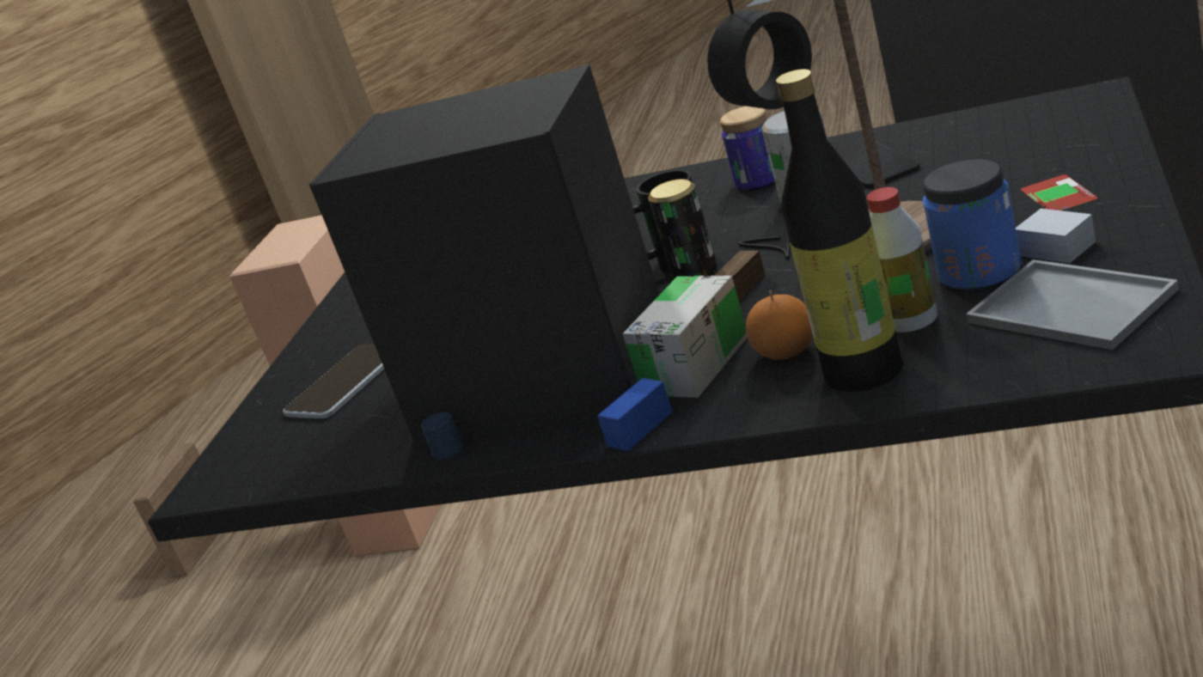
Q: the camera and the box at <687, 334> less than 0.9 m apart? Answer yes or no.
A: No
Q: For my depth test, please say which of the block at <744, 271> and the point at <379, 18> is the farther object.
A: The point at <379, 18>
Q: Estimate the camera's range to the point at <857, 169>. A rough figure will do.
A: ~1.8 m
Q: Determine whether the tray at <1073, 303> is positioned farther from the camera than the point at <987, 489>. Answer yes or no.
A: No
